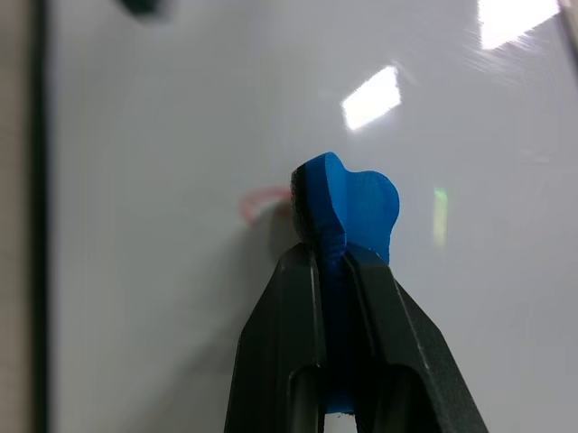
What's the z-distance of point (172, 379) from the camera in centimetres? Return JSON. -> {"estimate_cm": 9.0}
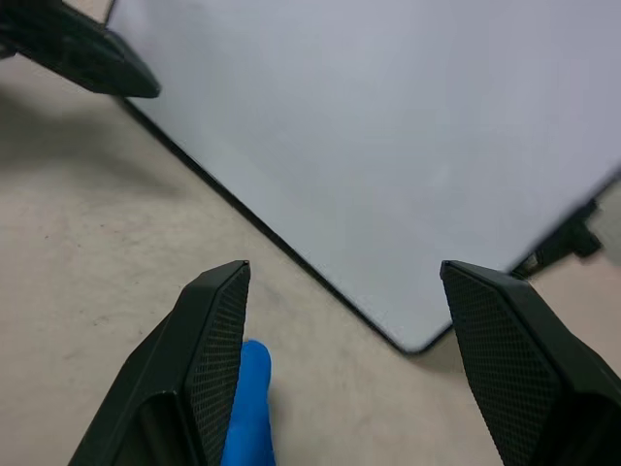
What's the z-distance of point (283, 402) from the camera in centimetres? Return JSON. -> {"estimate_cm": 16.8}
